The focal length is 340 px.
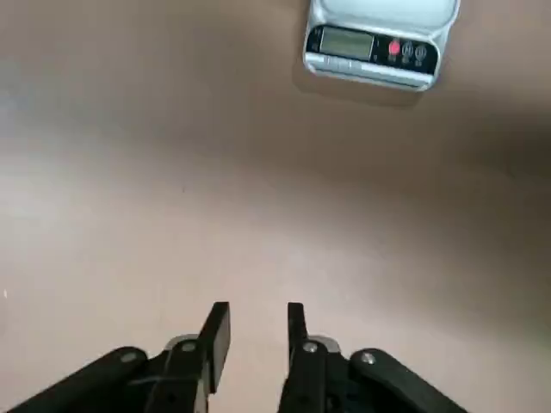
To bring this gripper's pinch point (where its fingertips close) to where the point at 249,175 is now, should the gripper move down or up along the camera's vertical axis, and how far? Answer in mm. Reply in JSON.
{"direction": "up", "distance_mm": 93}

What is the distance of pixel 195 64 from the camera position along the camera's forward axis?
0.38 metres

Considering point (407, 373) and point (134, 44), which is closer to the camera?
point (407, 373)

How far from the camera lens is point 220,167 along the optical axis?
399 millimetres

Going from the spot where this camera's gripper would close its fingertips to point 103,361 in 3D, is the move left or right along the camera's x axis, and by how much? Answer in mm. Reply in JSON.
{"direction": "left", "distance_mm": 45}

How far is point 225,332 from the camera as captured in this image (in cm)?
14.1

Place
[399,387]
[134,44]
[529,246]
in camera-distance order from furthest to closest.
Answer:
[529,246] → [134,44] → [399,387]

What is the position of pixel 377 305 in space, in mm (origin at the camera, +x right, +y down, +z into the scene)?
(132, 124, 437)

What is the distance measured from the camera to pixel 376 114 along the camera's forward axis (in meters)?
0.39

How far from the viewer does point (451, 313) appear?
438 mm

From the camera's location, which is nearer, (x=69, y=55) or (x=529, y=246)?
(x=69, y=55)

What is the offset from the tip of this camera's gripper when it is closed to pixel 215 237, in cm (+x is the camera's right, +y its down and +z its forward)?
(-6.8, -1.8, 26.2)

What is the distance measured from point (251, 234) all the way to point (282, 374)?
0.21 meters

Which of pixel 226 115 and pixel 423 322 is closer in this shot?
pixel 226 115

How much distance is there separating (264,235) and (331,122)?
157 millimetres

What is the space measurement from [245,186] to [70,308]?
0.29 metres

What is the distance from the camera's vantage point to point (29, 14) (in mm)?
366

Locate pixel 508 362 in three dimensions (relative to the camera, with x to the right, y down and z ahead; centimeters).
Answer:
(31.7, 20.8, 45.4)

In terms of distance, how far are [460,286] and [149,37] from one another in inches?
18.99

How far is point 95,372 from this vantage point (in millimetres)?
95

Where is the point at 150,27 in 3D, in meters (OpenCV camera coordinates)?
(-0.141, -0.204, 0.368)

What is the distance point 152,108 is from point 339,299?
12.96 inches

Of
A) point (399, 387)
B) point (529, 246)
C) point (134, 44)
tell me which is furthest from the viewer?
point (529, 246)

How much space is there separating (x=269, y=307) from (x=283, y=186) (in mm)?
161

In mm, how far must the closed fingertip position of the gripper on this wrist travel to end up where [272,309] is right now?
294

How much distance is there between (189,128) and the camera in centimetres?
39.0

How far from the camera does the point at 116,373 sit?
95 millimetres
